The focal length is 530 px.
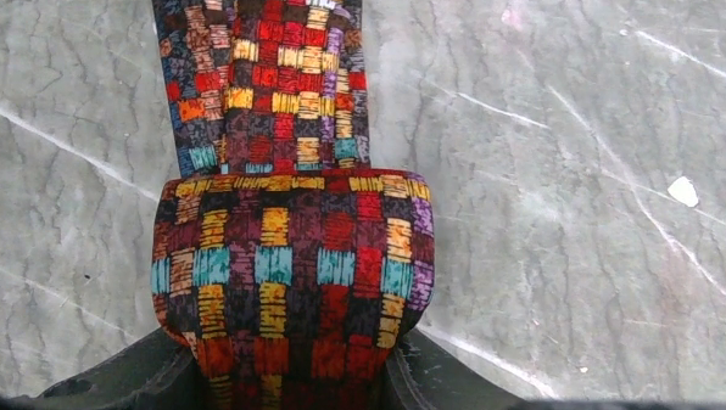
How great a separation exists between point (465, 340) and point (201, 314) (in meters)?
0.093

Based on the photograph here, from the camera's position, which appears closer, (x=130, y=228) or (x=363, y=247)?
(x=363, y=247)

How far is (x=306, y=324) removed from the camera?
0.094 m

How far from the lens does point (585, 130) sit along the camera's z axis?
18.1 centimetres

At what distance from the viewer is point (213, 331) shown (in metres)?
0.090

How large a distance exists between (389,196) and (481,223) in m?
0.073

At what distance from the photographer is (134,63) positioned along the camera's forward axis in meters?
0.168

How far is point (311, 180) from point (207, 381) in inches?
1.70

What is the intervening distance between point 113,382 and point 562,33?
0.178m

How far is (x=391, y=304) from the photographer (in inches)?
3.77

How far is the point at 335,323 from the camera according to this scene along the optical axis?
9.5 centimetres

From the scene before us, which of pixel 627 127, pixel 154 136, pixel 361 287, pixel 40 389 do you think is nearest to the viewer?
pixel 361 287

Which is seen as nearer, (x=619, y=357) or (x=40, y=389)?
(x=40, y=389)

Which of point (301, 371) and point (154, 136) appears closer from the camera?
point (301, 371)

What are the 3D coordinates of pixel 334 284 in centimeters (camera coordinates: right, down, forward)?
(-0.5, 1.4, 9.4)

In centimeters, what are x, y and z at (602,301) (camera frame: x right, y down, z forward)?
(7.4, 3.0, 16.7)

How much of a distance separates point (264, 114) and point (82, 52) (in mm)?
67

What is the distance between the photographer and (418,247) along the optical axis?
10.0cm

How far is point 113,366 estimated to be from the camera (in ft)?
0.267

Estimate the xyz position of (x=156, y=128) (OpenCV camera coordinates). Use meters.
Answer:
(-0.066, -0.024, 0.164)

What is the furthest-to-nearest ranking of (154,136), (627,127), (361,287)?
(627,127) > (154,136) > (361,287)

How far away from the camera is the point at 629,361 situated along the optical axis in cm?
16.4

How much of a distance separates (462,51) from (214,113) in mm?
86
